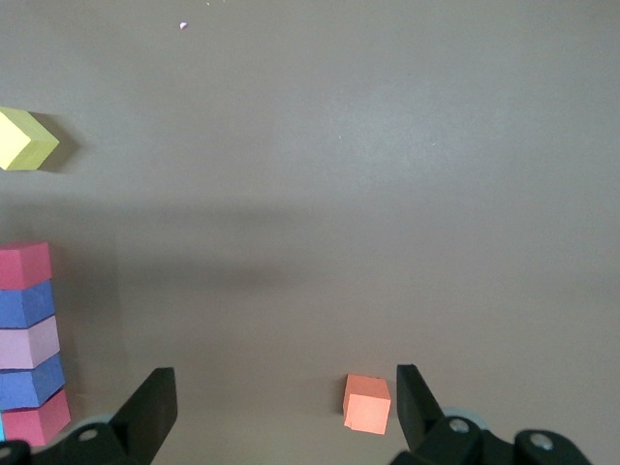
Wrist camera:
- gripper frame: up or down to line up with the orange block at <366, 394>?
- Down
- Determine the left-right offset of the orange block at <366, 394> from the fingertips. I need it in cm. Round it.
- Right: 10cm
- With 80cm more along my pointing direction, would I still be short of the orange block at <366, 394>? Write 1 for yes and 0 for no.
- 0
